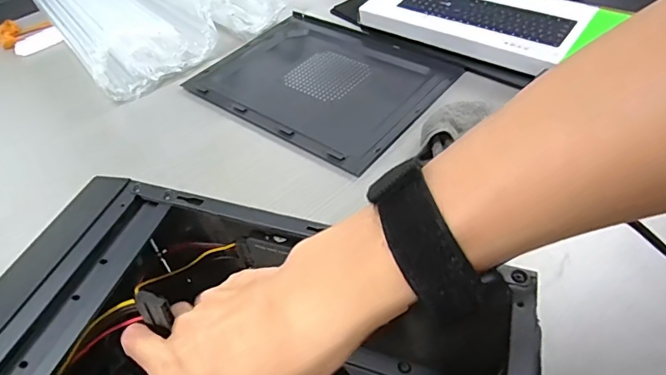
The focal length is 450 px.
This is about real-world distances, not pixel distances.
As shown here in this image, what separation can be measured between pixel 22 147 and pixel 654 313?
87.8 cm

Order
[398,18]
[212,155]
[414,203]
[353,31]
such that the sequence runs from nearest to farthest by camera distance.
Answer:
1. [414,203]
2. [212,155]
3. [398,18]
4. [353,31]

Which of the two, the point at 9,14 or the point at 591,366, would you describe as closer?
the point at 591,366

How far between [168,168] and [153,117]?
3.66 inches

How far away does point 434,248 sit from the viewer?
149 millimetres

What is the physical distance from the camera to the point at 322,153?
0.560 metres

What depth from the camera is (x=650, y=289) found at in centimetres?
42.0

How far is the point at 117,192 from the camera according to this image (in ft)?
1.004

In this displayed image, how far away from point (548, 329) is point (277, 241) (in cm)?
25.3

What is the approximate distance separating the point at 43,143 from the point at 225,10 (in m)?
0.384

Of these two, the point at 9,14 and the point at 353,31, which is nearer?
the point at 353,31

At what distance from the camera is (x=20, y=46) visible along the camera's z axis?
80.6 centimetres

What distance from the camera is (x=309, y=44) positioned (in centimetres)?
75.9

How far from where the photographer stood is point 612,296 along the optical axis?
419 mm

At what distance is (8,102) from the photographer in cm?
80.6

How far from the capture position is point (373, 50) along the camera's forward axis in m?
0.728

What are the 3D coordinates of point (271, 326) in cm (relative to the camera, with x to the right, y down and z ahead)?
(-2.6, 5.8, 19.0)

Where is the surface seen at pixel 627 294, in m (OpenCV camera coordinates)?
(0.260, 0.094, 0.420)

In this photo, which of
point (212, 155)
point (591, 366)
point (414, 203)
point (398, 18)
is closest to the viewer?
point (414, 203)

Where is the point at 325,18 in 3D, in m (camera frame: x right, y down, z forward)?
(-0.014, -0.300, 0.801)

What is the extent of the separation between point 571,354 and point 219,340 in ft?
1.013

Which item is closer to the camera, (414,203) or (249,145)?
(414,203)

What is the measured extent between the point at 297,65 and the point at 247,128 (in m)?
0.164
